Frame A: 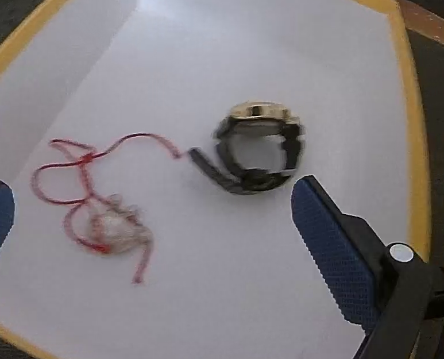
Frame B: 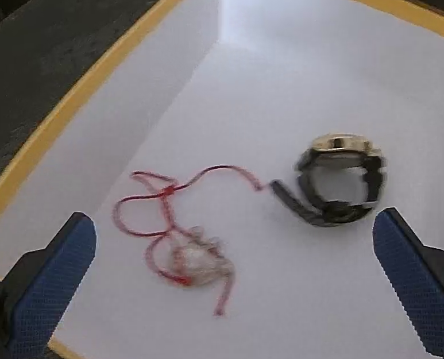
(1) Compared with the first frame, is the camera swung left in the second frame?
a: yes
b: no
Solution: a
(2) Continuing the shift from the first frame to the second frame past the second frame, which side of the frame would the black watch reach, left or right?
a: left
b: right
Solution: b
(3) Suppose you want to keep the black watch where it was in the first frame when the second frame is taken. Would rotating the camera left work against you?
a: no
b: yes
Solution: b
